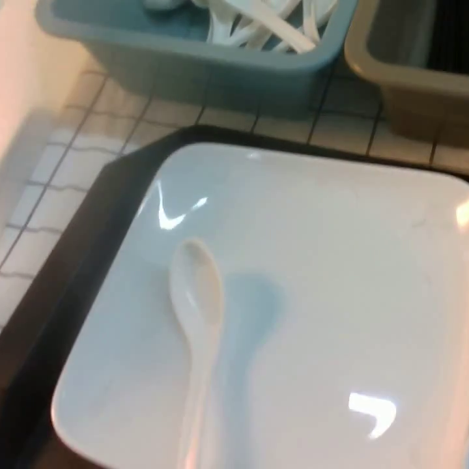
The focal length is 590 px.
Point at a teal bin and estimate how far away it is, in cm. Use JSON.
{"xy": [144, 43], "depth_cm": 40.6}
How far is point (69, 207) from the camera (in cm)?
44.5
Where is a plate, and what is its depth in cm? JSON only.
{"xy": [347, 241], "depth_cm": 40.3}
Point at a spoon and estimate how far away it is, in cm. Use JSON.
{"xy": [197, 294], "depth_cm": 39.4}
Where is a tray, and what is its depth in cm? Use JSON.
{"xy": [17, 441], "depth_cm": 35.0}
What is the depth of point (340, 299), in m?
0.382
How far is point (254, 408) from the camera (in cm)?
35.1
